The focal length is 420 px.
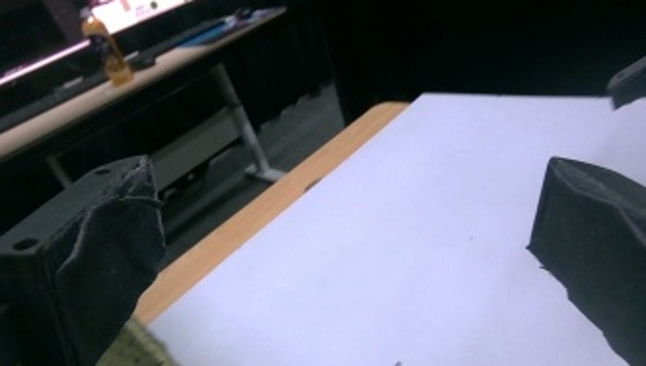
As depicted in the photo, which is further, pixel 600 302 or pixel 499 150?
pixel 499 150

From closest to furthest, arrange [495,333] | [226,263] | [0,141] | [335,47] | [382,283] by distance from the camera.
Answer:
1. [495,333]
2. [382,283]
3. [226,263]
4. [0,141]
5. [335,47]

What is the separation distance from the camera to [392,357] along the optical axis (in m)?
0.32

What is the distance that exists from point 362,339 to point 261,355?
0.290 ft

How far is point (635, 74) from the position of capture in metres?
0.27

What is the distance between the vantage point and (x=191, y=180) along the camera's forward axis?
2254 millimetres

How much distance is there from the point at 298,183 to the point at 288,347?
0.30 meters

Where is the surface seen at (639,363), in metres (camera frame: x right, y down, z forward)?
(0.052, 0.030, 0.069)

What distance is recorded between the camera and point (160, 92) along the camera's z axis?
1.13m

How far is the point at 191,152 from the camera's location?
1.81 m

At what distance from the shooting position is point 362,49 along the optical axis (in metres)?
1.41

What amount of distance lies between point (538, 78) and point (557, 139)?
0.60 metres

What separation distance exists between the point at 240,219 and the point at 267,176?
4.587 ft

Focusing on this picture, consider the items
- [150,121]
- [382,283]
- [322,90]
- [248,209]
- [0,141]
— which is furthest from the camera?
[322,90]

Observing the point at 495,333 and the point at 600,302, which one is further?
the point at 495,333

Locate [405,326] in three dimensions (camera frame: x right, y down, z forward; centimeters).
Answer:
(6.6, 11.5, 33.8)

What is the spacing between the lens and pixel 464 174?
0.48 metres

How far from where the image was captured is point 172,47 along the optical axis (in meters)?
1.50

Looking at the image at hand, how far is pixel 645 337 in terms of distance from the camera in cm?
6.7

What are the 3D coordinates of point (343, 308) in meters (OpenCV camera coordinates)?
(0.018, 0.112, 0.372)

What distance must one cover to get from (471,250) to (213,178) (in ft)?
6.52

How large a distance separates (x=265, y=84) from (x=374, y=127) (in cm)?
186.6

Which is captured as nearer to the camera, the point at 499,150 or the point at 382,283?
the point at 382,283
